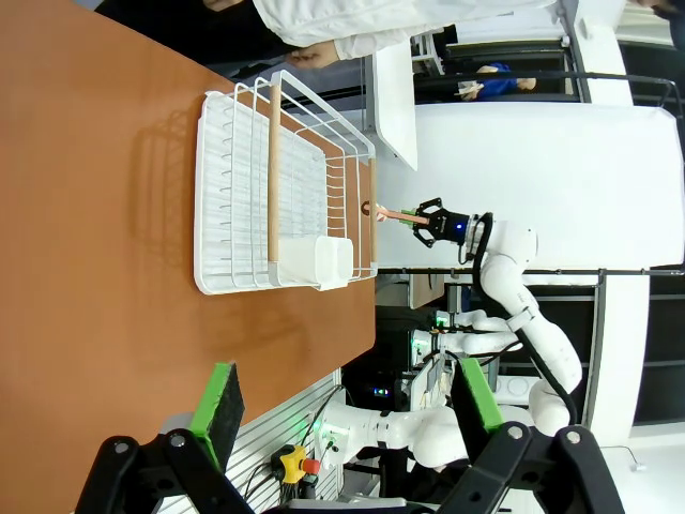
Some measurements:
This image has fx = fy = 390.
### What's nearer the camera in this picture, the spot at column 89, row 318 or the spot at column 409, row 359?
The spot at column 89, row 318

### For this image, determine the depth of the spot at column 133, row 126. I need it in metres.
0.41 metres

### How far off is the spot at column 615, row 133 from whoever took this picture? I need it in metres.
1.69 metres

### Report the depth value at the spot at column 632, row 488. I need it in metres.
2.03 metres

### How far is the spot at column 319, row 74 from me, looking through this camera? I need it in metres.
2.40 metres

